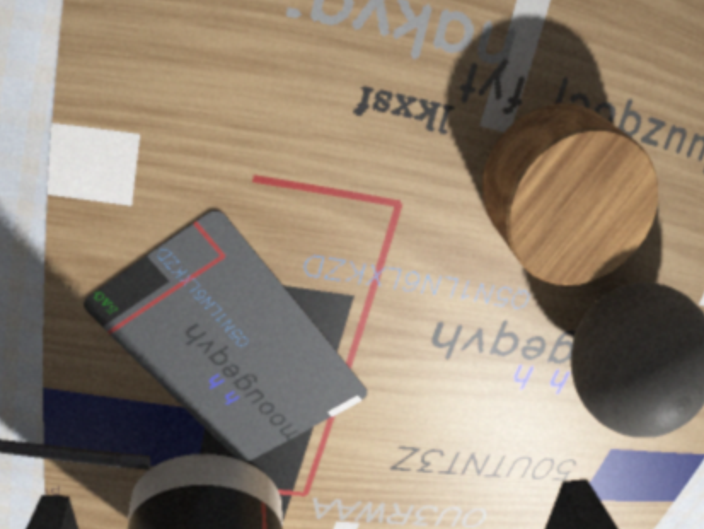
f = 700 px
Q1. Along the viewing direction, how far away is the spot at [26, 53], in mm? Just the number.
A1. 164

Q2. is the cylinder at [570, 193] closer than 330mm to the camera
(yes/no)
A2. Yes.

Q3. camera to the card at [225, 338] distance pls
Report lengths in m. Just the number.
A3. 0.215

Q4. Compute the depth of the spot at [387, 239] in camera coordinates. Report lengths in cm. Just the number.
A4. 20.7

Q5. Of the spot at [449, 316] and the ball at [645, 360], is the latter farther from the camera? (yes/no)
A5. No.

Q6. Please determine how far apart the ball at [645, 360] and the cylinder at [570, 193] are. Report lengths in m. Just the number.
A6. 0.054

